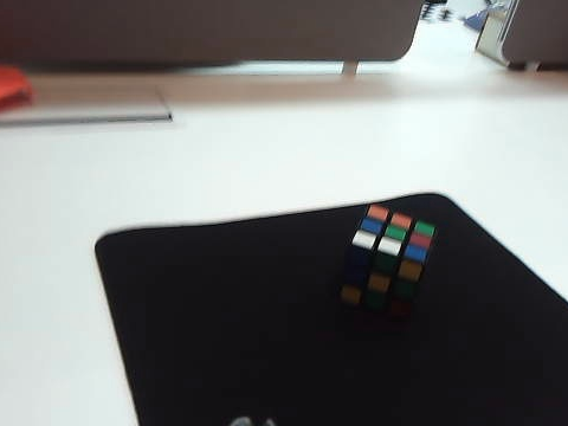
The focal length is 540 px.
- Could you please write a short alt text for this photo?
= A colourful puzzle cube sits on a black mat on a white table.
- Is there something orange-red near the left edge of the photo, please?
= Yes, there is.
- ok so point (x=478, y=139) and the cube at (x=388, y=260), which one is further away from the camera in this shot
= point (x=478, y=139)
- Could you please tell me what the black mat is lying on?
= A white tabletop.
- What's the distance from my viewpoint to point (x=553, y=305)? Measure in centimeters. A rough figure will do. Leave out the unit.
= 45
